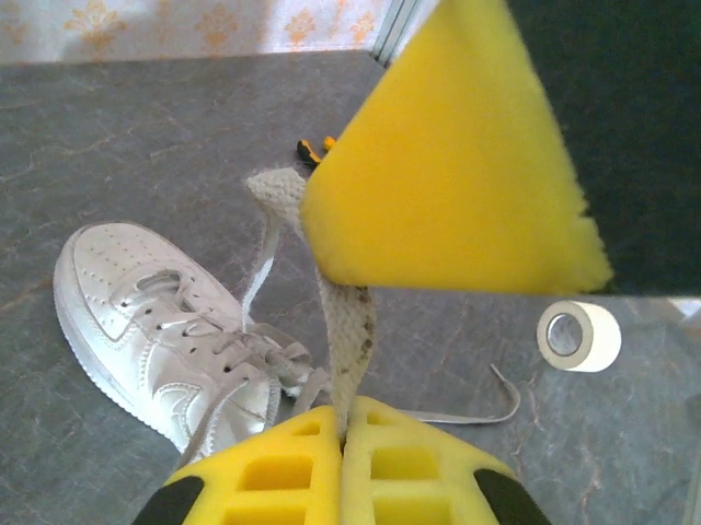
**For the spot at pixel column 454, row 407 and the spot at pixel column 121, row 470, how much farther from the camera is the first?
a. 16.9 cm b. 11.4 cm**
b.

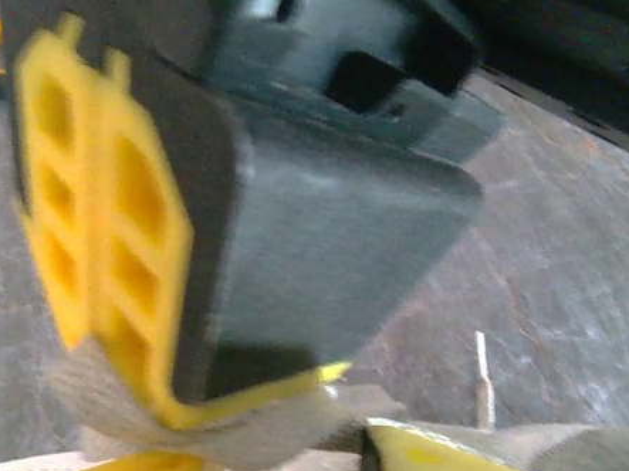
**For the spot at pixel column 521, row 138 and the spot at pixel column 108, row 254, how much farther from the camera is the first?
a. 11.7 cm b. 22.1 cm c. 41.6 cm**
b.

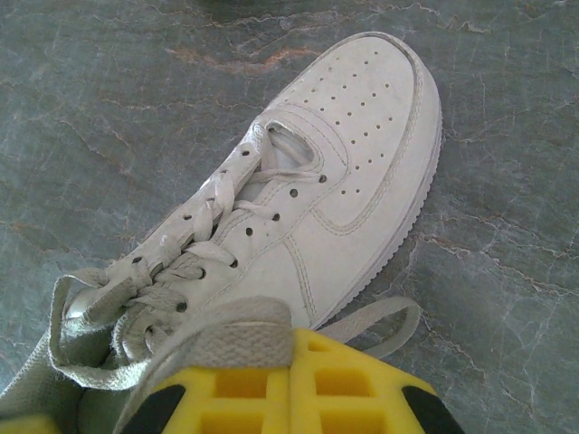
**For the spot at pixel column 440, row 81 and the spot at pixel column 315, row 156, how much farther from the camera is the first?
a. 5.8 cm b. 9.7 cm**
a.

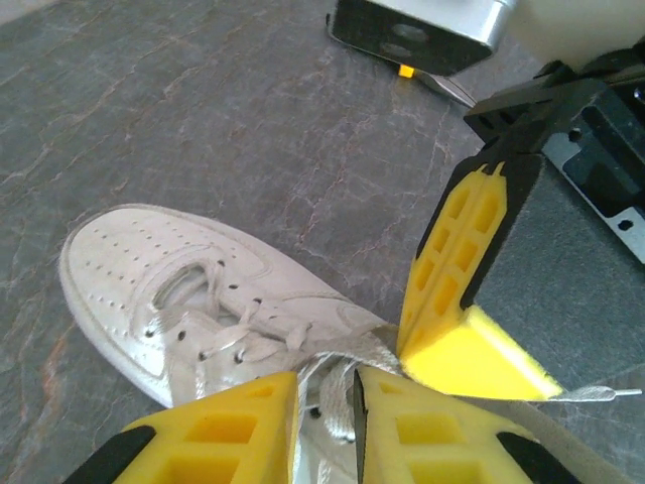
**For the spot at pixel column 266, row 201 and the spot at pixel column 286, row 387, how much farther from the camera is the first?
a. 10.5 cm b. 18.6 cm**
b.

